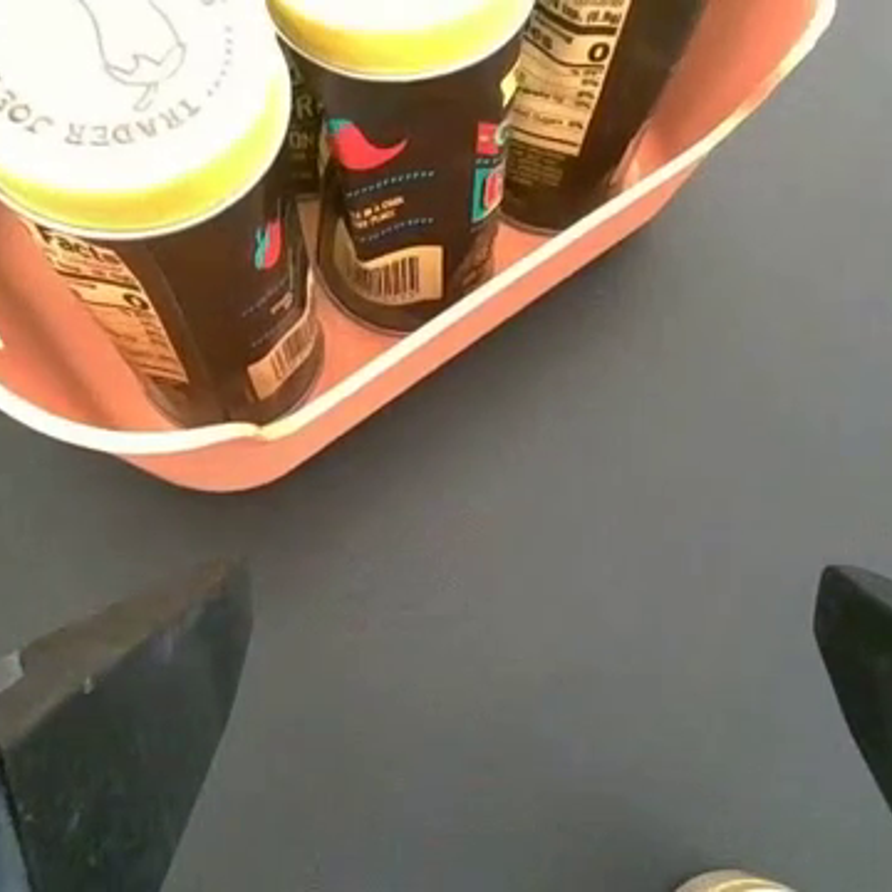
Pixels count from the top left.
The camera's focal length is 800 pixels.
How far do you have to raise or lower the gripper, in its own frame, to point straight at the tan-lidded jar seen at (112,97)?
Answer:
Up by 6.3 cm
Does the TCP fall short of the tan-lidded jar seen at (112,97) after 4 cm along its heading? (Y/N)
Answer:
N
do i go right to grab the tan-lidded jar seen at (112,97)? (Y/N)
Answer:
N
